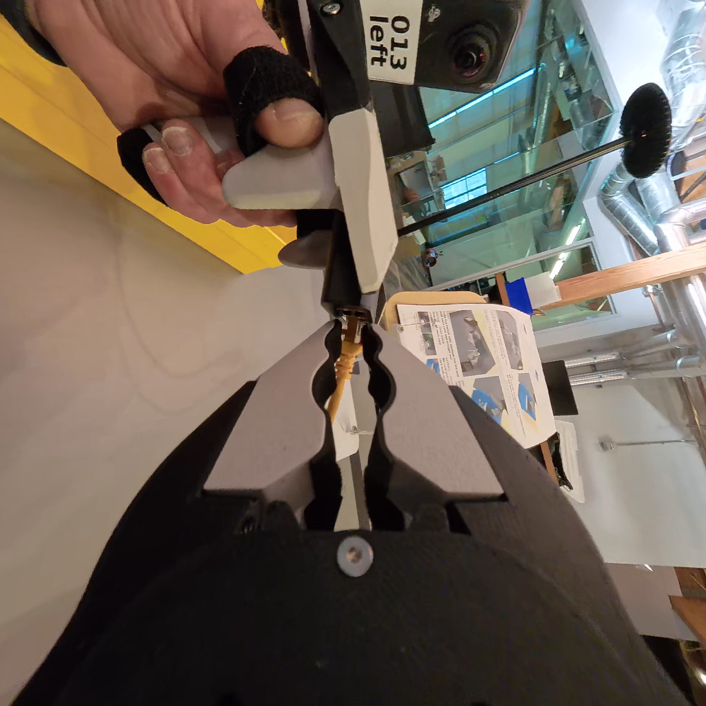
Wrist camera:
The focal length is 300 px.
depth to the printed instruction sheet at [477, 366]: 55.0 centimetres.
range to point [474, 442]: 7.4 centimetres.
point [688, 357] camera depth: 253.0 centimetres.
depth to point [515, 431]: 54.0 centimetres.
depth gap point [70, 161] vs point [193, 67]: 14.3 centimetres.
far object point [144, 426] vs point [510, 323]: Point [510, 323].
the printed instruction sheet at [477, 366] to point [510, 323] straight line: 15.6 centimetres.
